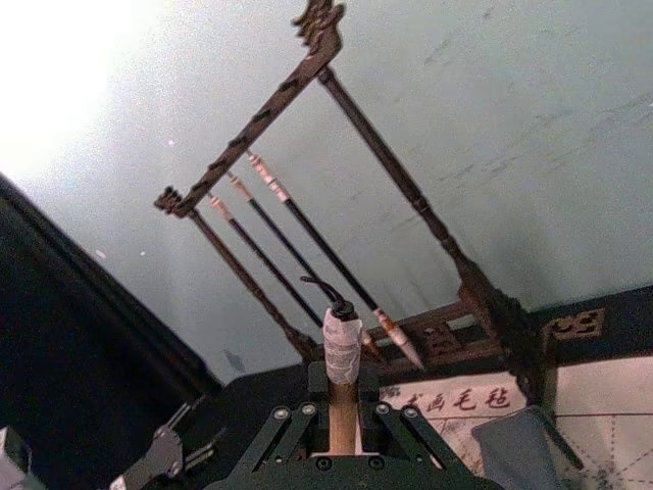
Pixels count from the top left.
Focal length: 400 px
Nearer to camera: the point at (176, 70), or the point at (533, 87)? The point at (533, 87)
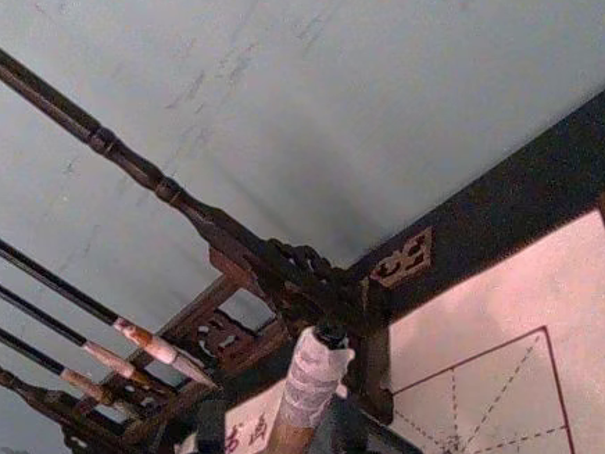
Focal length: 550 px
Nearer to camera: the point at (372, 42), or the point at (74, 317)? The point at (372, 42)
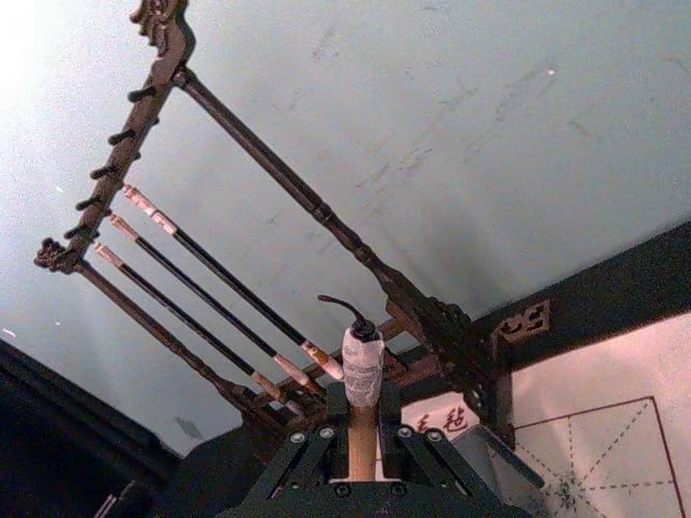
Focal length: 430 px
Nearer to camera: the point at (631, 339), or the point at (179, 413)? The point at (631, 339)
